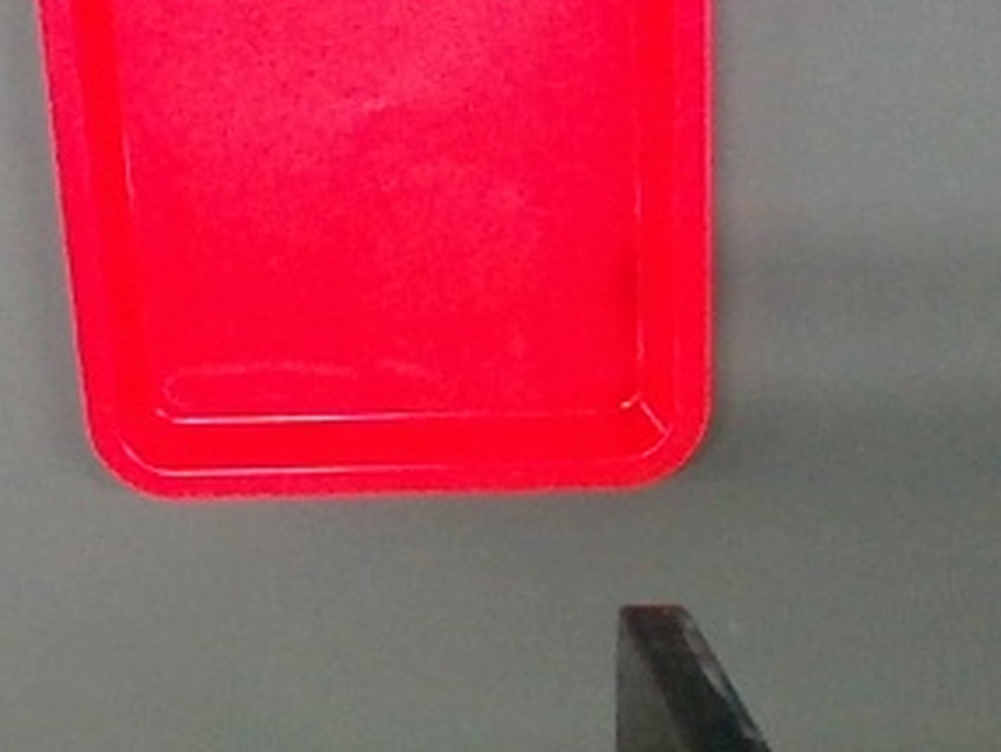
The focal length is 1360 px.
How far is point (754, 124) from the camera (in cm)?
56.0
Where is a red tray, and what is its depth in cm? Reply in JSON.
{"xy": [372, 82], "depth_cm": 57.1}
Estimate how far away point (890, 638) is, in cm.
60.7
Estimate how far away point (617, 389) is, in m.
0.59
